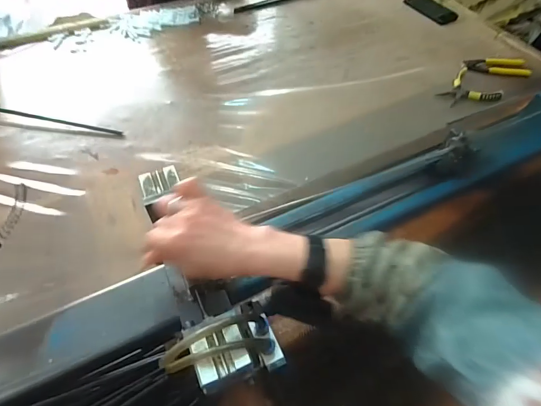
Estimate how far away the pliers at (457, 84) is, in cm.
81.1
